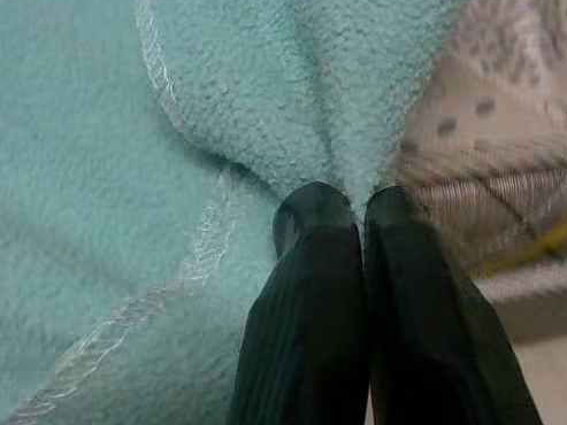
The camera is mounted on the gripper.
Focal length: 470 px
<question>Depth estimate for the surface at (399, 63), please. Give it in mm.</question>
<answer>Roughly 98 mm</answer>
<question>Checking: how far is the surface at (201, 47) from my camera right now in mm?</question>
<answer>Roughly 104 mm</answer>
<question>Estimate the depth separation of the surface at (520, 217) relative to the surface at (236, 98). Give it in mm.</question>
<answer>Roughly 46 mm</answer>
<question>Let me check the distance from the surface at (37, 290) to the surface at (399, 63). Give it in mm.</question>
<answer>Roughly 85 mm</answer>
